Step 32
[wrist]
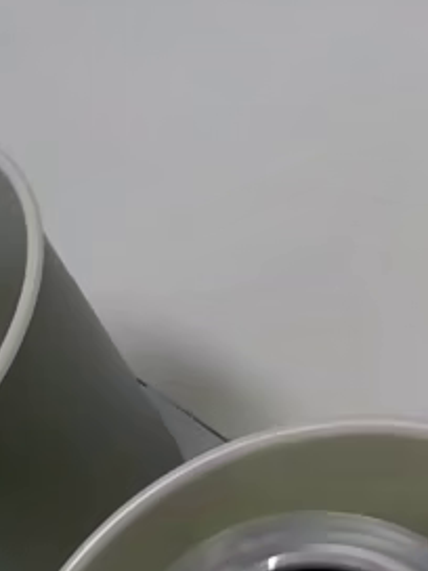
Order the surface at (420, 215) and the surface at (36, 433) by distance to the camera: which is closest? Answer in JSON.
{"estimate": "surface at (36, 433)"}
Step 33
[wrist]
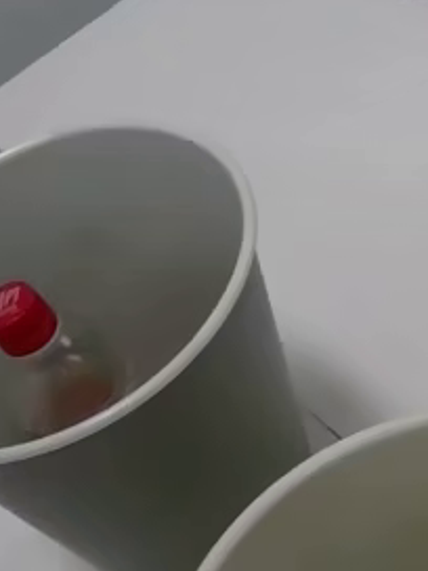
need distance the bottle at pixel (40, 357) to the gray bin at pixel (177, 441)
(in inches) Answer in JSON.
{"estimate_in": 4}
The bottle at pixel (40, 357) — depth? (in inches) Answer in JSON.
{"estimate_in": 17}
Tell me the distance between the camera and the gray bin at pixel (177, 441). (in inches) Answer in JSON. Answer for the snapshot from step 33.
{"estimate_in": 14}
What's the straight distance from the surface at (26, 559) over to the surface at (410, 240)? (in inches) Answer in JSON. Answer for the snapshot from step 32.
{"estimate_in": 13}
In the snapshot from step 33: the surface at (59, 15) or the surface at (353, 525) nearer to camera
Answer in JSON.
{"estimate": "surface at (353, 525)"}
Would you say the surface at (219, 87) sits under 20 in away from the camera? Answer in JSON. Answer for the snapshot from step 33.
{"estimate": false}
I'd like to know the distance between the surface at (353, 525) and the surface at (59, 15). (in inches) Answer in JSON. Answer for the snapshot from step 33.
{"estimate_in": 74}
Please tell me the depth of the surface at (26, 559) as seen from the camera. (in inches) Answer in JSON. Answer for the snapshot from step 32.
{"estimate_in": 15}
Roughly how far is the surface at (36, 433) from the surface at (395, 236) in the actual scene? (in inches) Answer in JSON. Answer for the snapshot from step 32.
{"estimate_in": 12}
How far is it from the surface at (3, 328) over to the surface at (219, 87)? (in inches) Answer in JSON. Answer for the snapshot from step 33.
{"estimate_in": 20}
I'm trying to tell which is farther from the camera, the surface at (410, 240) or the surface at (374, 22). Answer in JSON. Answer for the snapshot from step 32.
{"estimate": "surface at (374, 22)"}
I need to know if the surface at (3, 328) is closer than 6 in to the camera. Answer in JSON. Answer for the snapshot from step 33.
{"estimate": false}
